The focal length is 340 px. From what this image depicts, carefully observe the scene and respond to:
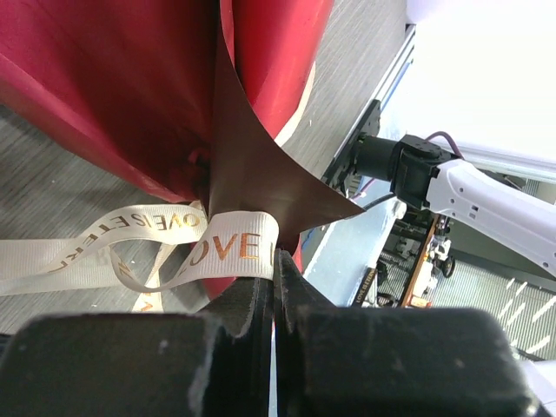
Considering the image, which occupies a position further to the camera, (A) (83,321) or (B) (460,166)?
(B) (460,166)

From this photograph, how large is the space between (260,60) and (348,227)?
53.2 cm

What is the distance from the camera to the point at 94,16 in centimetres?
10.8

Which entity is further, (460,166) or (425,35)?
(425,35)

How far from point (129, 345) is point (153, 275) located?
228mm

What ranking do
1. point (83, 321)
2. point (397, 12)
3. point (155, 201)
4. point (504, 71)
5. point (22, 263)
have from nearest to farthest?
point (83, 321)
point (22, 263)
point (155, 201)
point (397, 12)
point (504, 71)

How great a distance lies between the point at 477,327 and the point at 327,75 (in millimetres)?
401

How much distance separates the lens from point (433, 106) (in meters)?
0.762

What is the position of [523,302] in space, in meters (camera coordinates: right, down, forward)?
(2.324, 0.878, 3.204)

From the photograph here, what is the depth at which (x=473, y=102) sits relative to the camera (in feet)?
2.310

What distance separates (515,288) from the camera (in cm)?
325.7

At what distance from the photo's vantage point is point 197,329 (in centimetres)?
3.3

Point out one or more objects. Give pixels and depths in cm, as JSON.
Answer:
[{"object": "ribbon", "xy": [230, 248], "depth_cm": 11.8}]

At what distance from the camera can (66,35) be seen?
0.112 m

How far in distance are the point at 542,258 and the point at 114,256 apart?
388 millimetres

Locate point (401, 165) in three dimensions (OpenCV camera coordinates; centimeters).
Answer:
(17.0, -6.2, 47.1)

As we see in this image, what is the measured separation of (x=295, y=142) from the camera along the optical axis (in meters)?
0.374

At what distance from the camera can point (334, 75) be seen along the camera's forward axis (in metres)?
0.411
